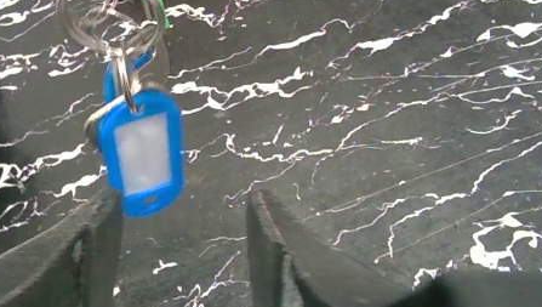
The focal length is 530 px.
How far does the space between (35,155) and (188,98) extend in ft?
0.440

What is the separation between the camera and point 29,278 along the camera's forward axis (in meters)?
0.078

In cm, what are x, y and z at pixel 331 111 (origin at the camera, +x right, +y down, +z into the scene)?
(4.4, -3.2, 40.0)

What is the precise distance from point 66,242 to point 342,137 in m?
0.302

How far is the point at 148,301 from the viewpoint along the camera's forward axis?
0.328m

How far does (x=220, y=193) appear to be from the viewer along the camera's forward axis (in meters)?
0.369

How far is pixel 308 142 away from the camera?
0.386 m

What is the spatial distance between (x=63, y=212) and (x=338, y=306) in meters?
0.350

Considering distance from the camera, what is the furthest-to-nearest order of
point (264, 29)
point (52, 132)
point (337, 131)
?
point (264, 29)
point (52, 132)
point (337, 131)

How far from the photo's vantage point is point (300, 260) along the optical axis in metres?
0.093

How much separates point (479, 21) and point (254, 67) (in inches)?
7.20

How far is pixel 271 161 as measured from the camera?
380mm

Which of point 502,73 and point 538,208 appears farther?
point 502,73

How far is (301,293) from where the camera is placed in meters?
0.085

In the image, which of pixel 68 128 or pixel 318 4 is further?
pixel 318 4

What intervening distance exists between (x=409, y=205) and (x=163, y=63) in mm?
239

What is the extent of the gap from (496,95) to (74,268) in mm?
356

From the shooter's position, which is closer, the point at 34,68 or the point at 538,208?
the point at 538,208

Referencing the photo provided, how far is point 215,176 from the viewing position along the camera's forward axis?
37.8 cm

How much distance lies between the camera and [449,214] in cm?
34.1

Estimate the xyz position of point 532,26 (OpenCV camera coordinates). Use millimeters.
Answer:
(200, -99, 425)

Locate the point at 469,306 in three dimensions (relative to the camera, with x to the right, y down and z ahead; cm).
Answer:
(1.4, 1.1, 4.1)

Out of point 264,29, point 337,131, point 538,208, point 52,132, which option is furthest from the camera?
point 264,29
